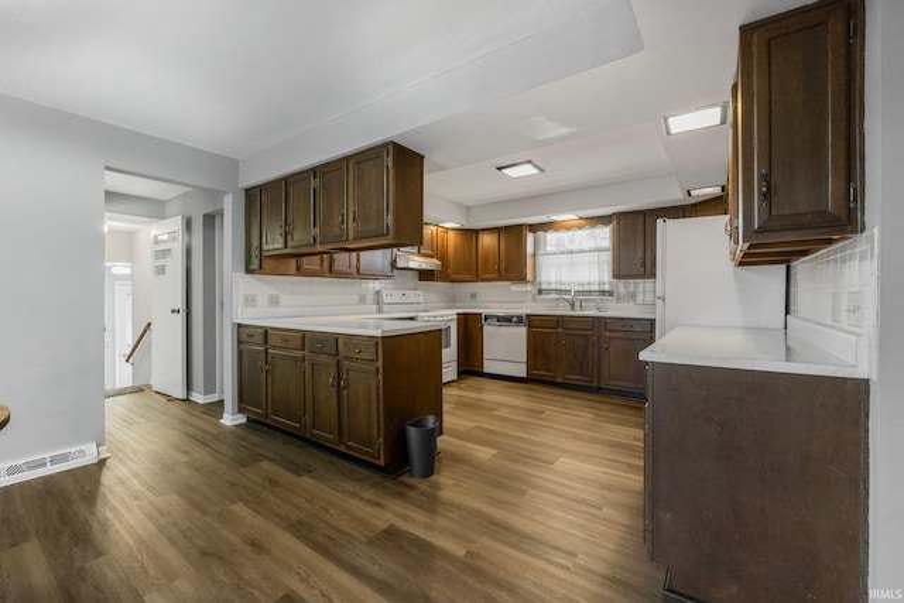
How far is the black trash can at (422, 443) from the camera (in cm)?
245.1
